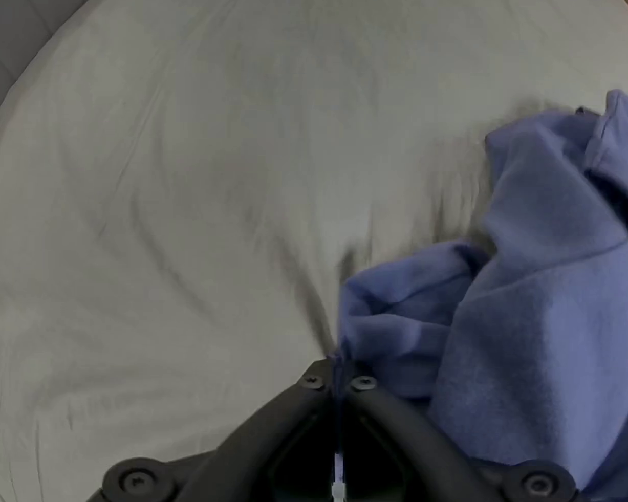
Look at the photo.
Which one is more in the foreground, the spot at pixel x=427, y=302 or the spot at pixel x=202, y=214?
spot at pixel x=427, y=302

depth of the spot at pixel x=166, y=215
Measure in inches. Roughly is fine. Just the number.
6

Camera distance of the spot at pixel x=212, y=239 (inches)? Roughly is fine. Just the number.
6

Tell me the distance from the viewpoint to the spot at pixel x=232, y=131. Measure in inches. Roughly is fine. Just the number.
7

